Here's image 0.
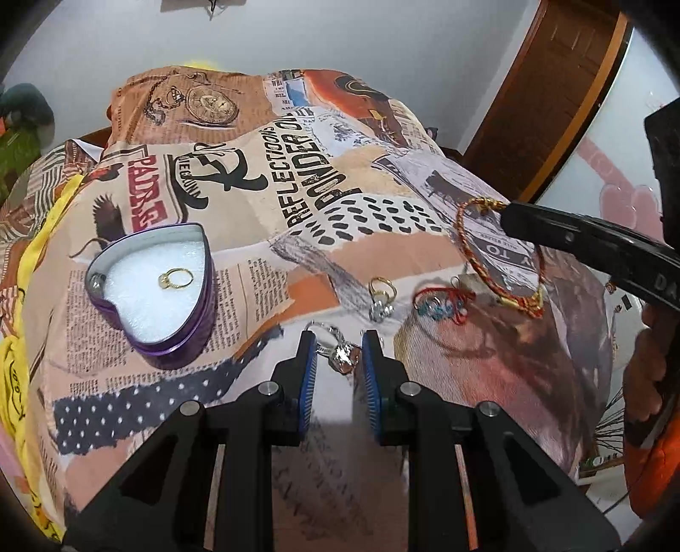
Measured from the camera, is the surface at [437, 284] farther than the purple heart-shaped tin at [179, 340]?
yes
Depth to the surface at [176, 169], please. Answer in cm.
22.9 cm
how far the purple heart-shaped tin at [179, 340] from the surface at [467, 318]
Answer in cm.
17.8 cm
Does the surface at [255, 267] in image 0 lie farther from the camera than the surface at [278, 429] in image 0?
yes
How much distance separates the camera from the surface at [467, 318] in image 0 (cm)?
15.9 cm
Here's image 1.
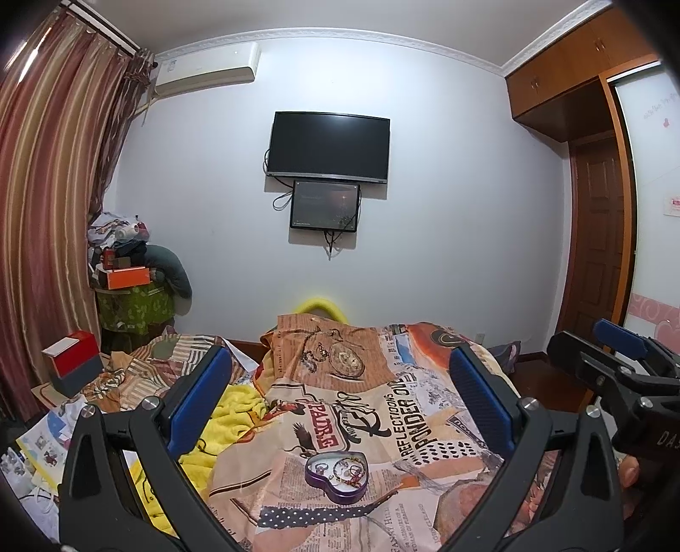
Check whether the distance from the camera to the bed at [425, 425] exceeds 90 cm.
no
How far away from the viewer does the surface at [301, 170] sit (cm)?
147.8 cm
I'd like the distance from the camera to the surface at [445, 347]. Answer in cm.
90.3 cm
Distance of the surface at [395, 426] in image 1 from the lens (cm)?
45.9 cm
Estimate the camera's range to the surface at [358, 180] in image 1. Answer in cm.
150.5 cm
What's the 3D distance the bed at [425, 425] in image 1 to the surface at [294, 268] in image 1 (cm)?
132.5 cm
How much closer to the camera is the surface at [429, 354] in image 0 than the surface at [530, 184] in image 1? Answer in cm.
148.1 cm
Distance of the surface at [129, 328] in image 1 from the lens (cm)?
116.7 cm
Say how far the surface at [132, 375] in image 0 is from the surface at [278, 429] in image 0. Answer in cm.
12.8 cm
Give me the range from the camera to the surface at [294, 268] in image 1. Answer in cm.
164.4 cm
